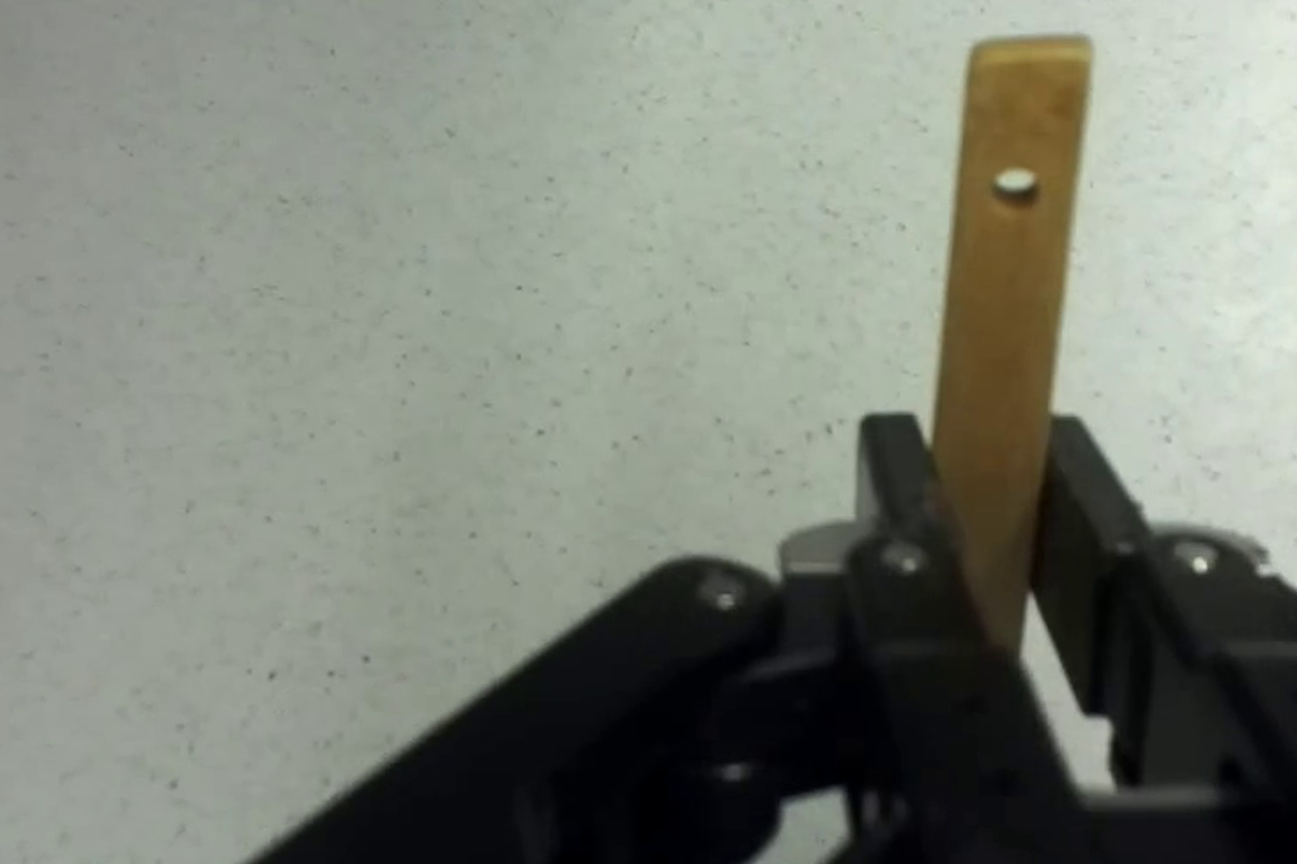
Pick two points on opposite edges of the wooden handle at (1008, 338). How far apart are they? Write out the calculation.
Actual size ~ 1.3 cm
Edges: (943, 331), (1057, 344)
Apparent size = sqrt((1057 - 943)**2 + (344 - 331)**2) = 115 px
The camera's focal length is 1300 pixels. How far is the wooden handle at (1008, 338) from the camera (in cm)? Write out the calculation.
Depth = focal length * actual size / apparent size = 1300 * 1.3 / 115 = 14.7 cm
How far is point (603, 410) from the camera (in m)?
0.392
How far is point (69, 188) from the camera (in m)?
0.442
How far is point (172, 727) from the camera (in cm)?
38.4
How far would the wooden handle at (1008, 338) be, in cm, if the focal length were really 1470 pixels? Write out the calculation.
Depth = focal length * actual size / apparent size = 1470 * 1.3 / 115 = 16.6 cm
